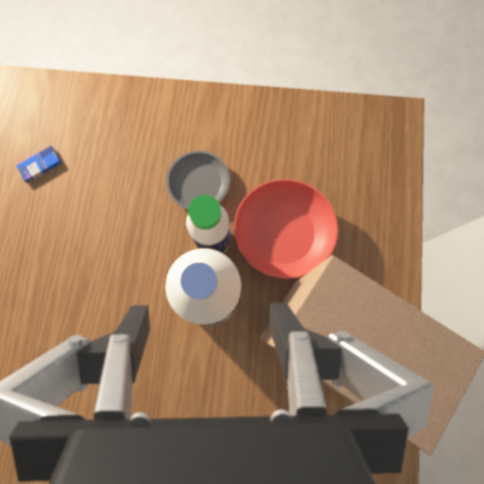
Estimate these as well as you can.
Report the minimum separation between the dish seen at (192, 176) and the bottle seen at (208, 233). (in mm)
Approx. 15 millimetres.

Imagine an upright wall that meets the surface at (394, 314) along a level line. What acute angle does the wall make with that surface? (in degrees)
Approx. 90°.

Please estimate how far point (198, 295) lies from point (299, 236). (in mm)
Approx. 194 millimetres.

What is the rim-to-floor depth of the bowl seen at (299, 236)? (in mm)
Approx. 25 millimetres.

